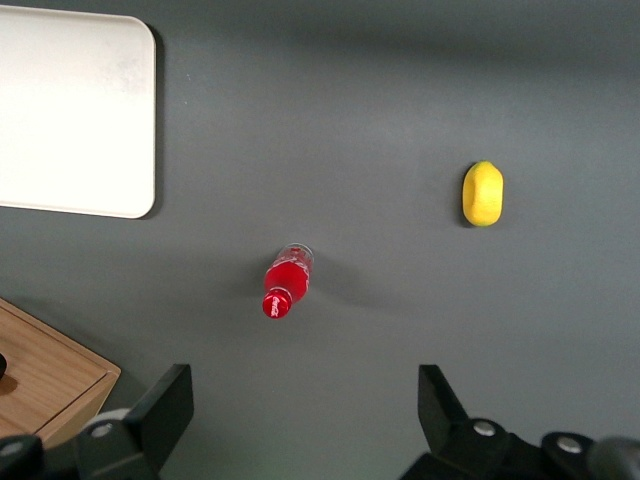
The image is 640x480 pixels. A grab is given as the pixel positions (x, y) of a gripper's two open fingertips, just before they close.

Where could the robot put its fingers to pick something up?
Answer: [[451, 190], [508, 193]]

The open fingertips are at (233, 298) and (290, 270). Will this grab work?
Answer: No

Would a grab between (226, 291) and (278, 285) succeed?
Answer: No

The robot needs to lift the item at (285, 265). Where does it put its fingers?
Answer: [[261, 281], [305, 300]]

